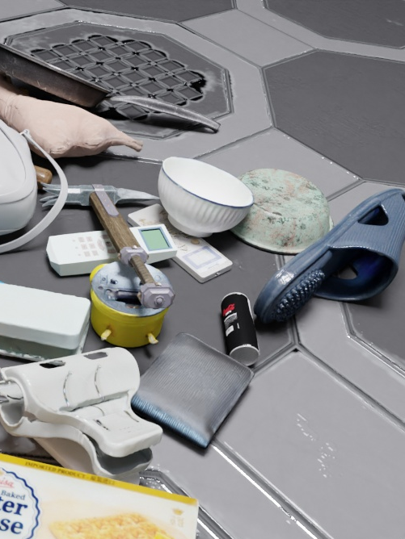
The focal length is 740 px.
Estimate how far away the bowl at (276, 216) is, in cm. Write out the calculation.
Edge pixels: (233, 227), (331, 227)
Physical size across the view: about 12.6 cm
Size in pixels = 331 - 233 = 98 px
Depth = focal length * physical size / size in pixels = 740 * 12.6 / 98 = 95.1 cm
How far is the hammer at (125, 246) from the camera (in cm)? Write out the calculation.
Edge pixels: (99, 184), (162, 309)
Physical size across the view: about 14.9 cm
Size in pixels = sqrt((162 - 99)^2 + (309 - 184)^2) = 140 px
Depth = focal length * physical size / size in pixels = 740 * 14.9 / 140 = 78.8 cm
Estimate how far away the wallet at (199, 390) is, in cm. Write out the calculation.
Edge pixels: (150, 365), (231, 411)
Physical size across the view: about 8.9 cm
Size in pixels = sqrt((231 - 150)^2 + (411 - 365)^2) = 93 px
Depth = focal length * physical size / size in pixels = 740 * 8.9 / 93 = 70.8 cm
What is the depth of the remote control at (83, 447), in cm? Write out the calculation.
Edge pixels: (29, 425), (151, 459)
Physical size across the view: about 11.1 cm
Size in pixels = sqrt((151 - 29)^2 + (459 - 425)^2) = 127 px
Depth = focal length * physical size / size in pixels = 740 * 11.1 / 127 = 64.7 cm
